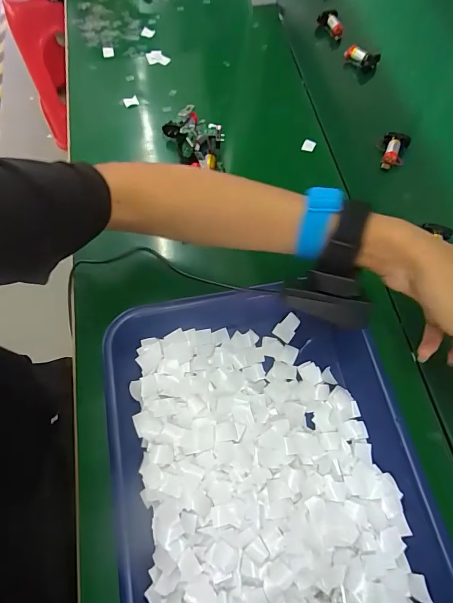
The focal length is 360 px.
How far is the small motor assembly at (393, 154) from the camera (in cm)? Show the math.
Edge pixels: (399, 133), (383, 170)
Physical size ≈ 5.3 cm
Size in pixels = √((399 − 383)² + (170 − 133)²) = 40 px
Depth = focal length × physical size / size in pixels = 360 × 5.3 / 40 = 47.7 cm
